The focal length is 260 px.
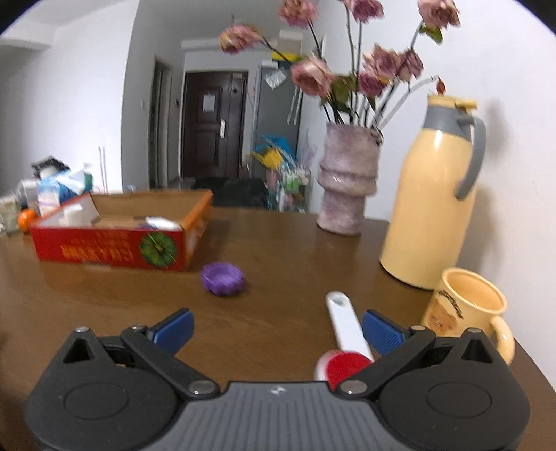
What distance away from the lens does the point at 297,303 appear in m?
0.319

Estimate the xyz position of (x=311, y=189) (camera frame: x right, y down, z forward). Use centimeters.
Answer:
(25.6, -48.5, 199.5)

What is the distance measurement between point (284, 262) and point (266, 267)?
3.7 centimetres

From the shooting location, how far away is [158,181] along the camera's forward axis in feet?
11.498

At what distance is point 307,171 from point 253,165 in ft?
3.671

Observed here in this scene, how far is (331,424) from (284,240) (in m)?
0.452

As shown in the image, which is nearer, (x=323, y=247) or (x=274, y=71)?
(x=323, y=247)

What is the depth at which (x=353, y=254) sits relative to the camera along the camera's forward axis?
46.5 cm

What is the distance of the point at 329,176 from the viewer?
510 mm

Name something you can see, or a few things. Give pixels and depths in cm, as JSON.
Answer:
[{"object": "purple cap", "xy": [223, 273], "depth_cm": 33.1}, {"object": "white-handled red lint brush", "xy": [345, 329], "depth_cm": 25.2}, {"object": "red cardboard box", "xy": [104, 248], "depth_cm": 32.4}, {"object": "yellow thermos", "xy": [431, 204], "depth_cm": 32.2}, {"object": "yellow mug", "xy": [467, 312], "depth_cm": 20.6}]

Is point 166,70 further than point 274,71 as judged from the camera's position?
Yes

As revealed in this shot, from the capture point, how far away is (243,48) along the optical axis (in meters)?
0.340

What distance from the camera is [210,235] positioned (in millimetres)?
486

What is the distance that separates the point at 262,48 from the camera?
11.417ft

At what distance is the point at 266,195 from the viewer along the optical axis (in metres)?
1.577

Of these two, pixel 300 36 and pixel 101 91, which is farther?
pixel 300 36

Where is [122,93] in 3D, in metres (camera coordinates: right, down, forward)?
(-1.638, -1.640, 1.950)

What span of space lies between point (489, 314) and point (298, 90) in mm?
3021
